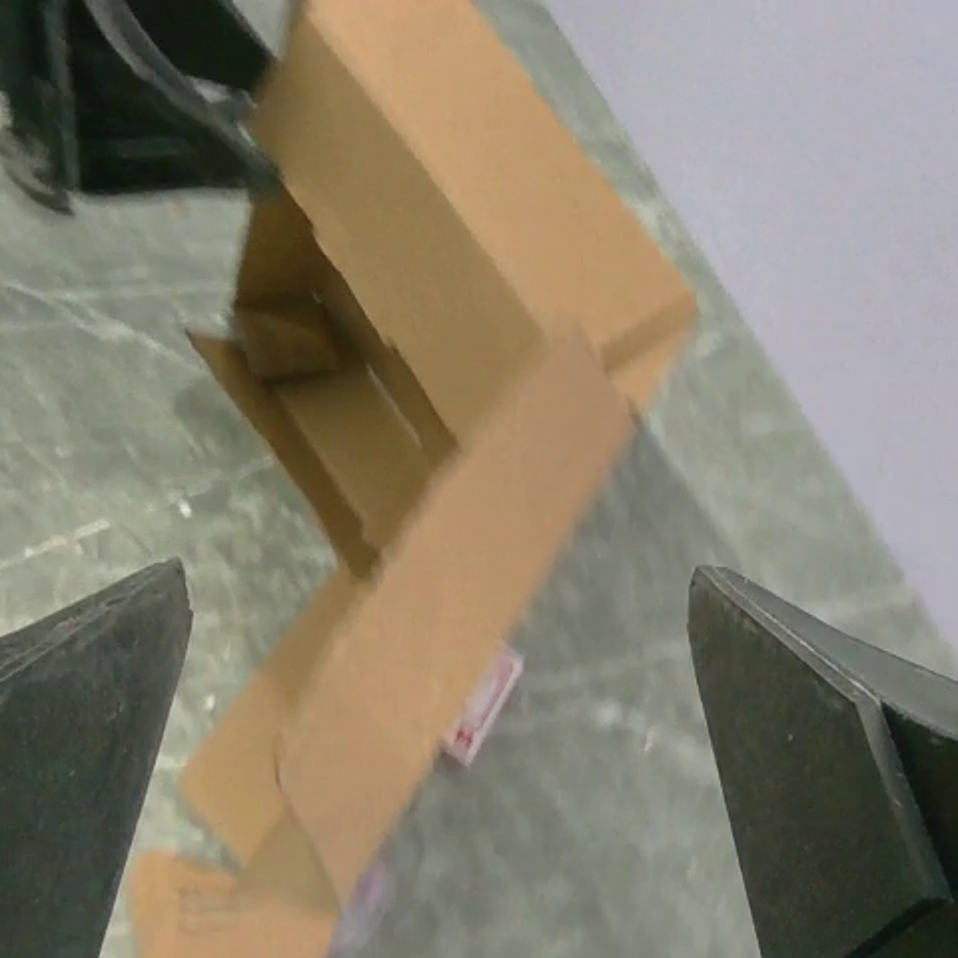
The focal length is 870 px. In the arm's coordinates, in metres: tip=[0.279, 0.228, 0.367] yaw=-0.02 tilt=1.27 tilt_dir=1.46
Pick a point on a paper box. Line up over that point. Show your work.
Paper box: pixel (466, 310)
Going straight down, the gripper lands at: (361, 661)
Offset right in the picture ≈ 0.039 m
Offset up in the picture ≈ 0.138 m
Picture right, in the arm's axes = (cos(yaw), sin(yaw)) = (cos(-0.02), sin(-0.02)) = (1.000, -0.020)
Picture up, in the arm's axes = (-sin(yaw), cos(yaw)) = (0.020, 1.000)
Move = offset right * picture right + offset up * picture up = 0.039 * (1.000, -0.020) + 0.138 * (0.020, 1.000) = (0.042, 0.137) m
Target = tip + move = (0.279, 0.228) + (0.042, 0.137) = (0.321, 0.365) m
Distance to move = sqrt(0.042^2 + 0.137^2) = 0.143 m
Lined up before moving (within 0.02 m)? 0.143 >= 0.02, so no
